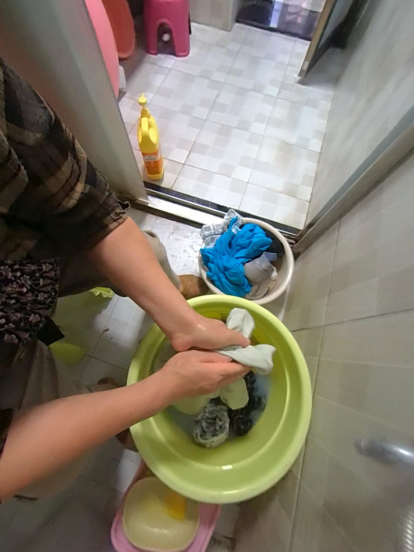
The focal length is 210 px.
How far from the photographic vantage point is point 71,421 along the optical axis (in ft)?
0.850

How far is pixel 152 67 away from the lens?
110.8 centimetres

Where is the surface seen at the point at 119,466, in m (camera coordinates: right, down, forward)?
(-0.257, 0.557, 0.626)

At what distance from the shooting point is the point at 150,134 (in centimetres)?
76.1

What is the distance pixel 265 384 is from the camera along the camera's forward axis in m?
0.561

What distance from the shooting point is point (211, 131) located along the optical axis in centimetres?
101.8

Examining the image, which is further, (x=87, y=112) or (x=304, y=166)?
(x=304, y=166)

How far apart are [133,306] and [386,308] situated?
2.331ft

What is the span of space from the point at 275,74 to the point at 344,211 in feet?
3.304

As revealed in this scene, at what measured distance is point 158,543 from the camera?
420mm

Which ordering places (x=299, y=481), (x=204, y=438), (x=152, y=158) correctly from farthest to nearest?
(x=152, y=158), (x=204, y=438), (x=299, y=481)

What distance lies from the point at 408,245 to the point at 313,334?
0.276m

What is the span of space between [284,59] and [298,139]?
24.16 inches

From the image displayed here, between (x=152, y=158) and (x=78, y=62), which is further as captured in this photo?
(x=152, y=158)

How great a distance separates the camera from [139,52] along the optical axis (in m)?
1.093

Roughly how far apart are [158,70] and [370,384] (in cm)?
156.1

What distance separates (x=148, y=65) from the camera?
1.111m

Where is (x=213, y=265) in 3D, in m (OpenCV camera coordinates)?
(0.021, -0.034, 0.680)

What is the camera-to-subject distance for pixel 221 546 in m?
0.568

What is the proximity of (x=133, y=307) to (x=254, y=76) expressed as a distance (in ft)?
4.262

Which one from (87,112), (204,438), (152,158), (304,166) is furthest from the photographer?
(304,166)

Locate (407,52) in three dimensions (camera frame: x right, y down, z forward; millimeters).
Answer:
(617, -688, 660)

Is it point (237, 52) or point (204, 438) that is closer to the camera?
point (204, 438)
